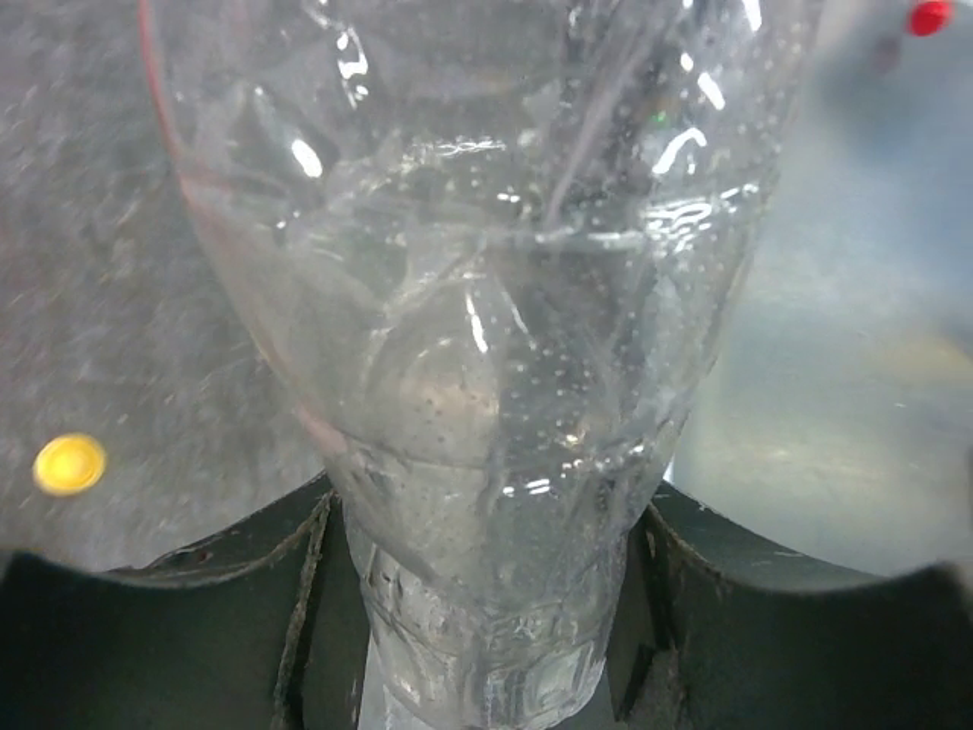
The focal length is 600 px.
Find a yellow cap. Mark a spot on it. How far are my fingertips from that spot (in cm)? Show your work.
Where the fingertips would meet: at (487, 445), depth ≈ 14.9 cm
Yellow cap: at (69, 464), depth ≈ 32.2 cm
Forward = object depth - fingertip depth = 32.2 - 14.9 = 17.3 cm
Right of the fingertips ≈ -23.1 cm
Down from the fingertips ≈ 3.4 cm
Total distance = √(forward² + right² + down²) = √(17.3² + (-23.1)² + 3.4²) = 29.1 cm
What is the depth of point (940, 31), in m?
0.61
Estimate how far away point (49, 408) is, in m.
0.33
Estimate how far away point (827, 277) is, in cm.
49.4
